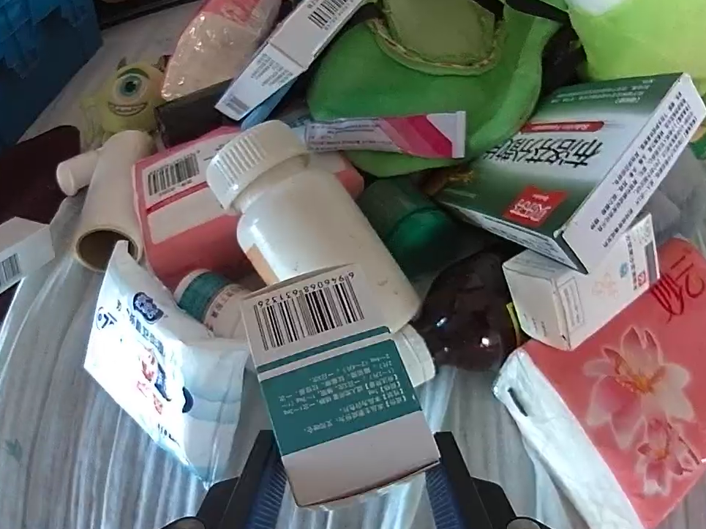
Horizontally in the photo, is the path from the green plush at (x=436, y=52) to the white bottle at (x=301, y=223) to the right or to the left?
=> left
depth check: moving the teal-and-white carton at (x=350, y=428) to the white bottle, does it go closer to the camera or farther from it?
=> farther
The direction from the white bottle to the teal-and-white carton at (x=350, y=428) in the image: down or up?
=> down
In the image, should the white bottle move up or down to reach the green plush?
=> up
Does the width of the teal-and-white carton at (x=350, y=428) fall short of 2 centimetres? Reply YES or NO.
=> NO
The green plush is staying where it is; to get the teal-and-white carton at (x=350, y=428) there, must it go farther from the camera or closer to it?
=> farther
